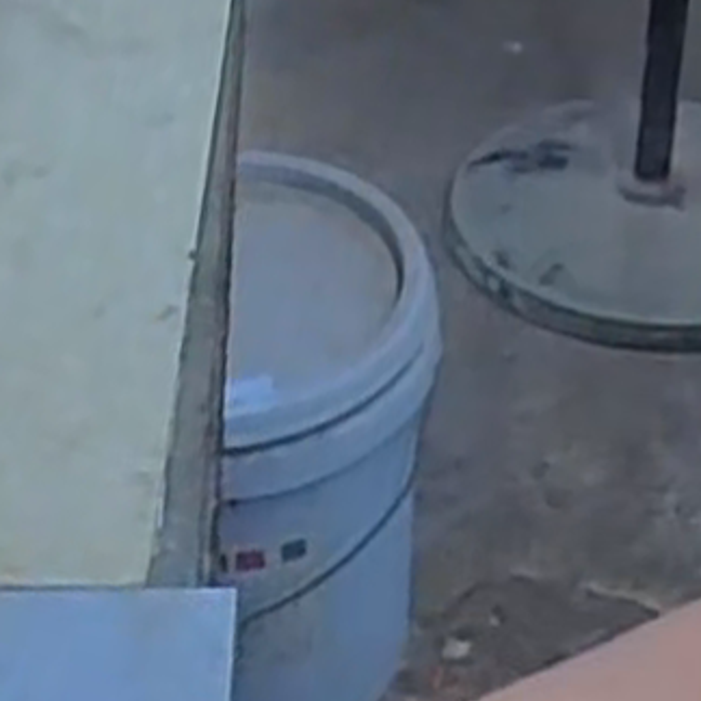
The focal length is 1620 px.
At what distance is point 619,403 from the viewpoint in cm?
153.1

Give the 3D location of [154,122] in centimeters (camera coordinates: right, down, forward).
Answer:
(-8.6, -10.1, 70.7)

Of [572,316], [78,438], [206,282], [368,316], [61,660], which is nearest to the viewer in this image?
[61,660]

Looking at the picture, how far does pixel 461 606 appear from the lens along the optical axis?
1.37m

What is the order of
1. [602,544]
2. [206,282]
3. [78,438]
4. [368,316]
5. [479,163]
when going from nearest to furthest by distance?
1. [78,438]
2. [206,282]
3. [368,316]
4. [602,544]
5. [479,163]

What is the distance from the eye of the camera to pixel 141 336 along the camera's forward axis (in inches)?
23.57

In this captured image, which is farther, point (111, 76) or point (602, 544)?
point (602, 544)

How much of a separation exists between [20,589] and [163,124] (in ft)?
0.85

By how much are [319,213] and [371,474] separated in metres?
0.22

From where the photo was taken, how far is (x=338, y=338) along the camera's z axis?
122.5 centimetres

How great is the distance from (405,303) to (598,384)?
1.631 ft

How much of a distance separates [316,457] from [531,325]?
592 mm

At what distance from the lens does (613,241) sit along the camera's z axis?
165.9cm

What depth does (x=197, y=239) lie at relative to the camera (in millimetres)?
655

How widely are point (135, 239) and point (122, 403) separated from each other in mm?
91

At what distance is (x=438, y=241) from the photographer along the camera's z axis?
1.71 metres

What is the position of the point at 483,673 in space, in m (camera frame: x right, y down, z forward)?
(0.104, 0.256, 1.340)

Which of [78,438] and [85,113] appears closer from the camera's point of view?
[78,438]

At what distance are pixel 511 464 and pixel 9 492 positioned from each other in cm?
96.7

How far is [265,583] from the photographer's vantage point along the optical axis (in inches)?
44.08

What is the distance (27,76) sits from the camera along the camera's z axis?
2.409ft

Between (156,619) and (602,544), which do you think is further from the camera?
(602,544)

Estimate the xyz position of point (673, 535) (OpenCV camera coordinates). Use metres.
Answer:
(0.272, 0.155, 1.440)
